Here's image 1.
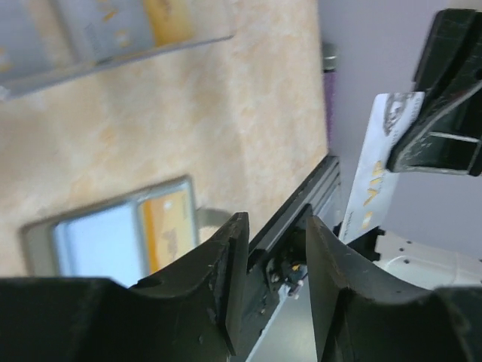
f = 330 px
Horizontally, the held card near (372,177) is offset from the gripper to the right.
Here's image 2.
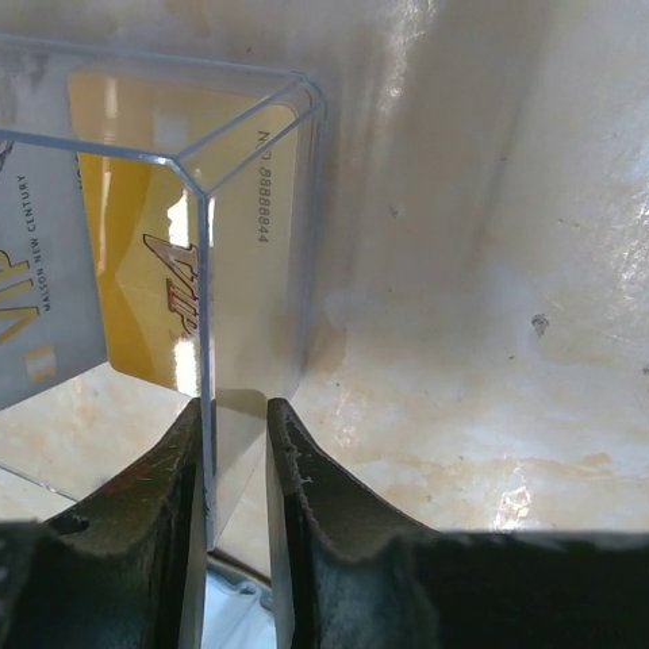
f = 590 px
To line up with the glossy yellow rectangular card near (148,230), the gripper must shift left.
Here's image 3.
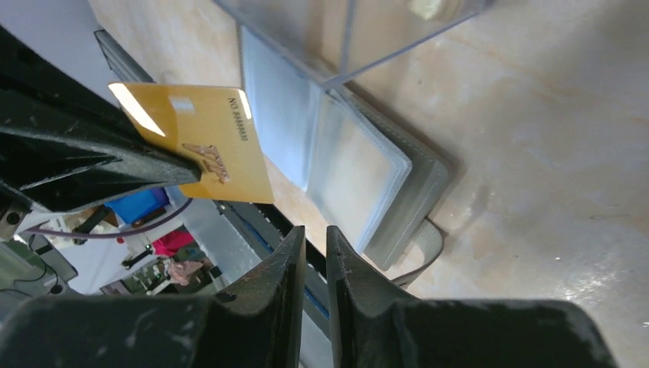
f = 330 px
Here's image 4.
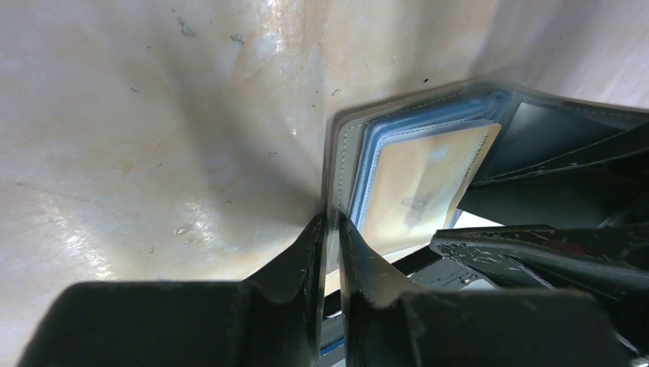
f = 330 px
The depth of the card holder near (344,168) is 130 millimetres.
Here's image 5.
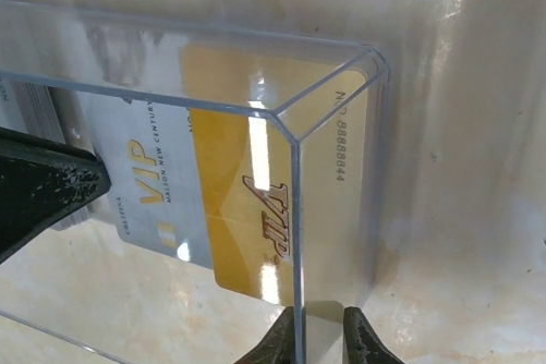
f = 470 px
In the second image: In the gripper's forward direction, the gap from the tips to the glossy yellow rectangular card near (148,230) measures 30 millimetres.
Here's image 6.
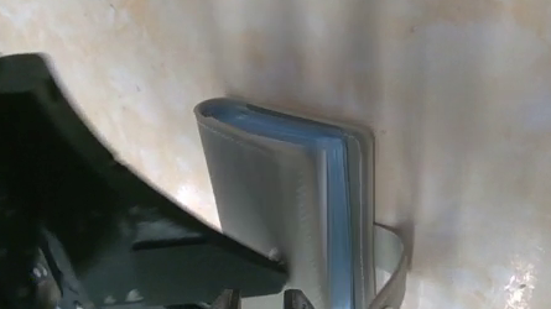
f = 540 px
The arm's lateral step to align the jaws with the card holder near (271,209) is 2 millimetres right.
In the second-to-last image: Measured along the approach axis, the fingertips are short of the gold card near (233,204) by 30 millimetres.
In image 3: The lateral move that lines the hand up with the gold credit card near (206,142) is 50 millimetres left.
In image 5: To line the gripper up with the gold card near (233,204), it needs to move 29 millimetres left.
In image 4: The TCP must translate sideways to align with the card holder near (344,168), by 6 millimetres right.
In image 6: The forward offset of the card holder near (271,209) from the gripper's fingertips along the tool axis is 59 millimetres.
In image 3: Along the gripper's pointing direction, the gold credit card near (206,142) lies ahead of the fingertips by 32 millimetres.
